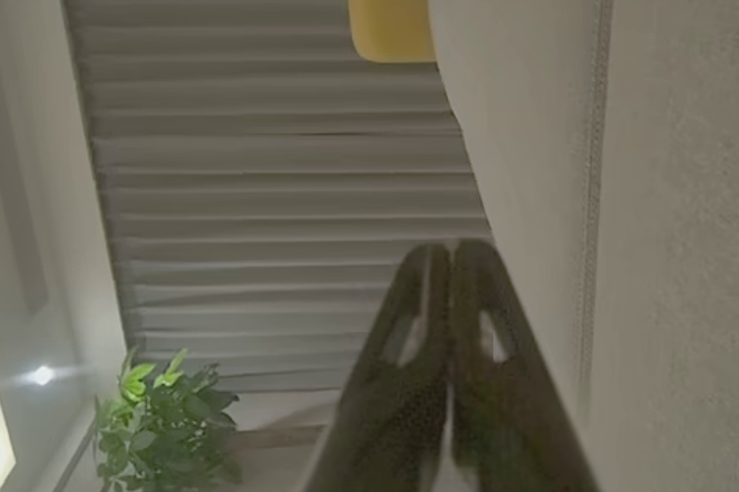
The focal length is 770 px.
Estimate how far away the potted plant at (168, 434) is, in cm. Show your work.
Real size ≈ 70.4 cm
Edges: (102, 487), (223, 390)
Size in pixels = √((223 − 102)² + (487 − 390)²) = 155 px
Distance = focal length × real size ÷ size in pixels = 770 × 70.4 ÷ 155 = 349.7 cm
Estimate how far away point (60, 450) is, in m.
3.941
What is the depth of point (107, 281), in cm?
409.2
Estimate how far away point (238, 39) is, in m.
3.808
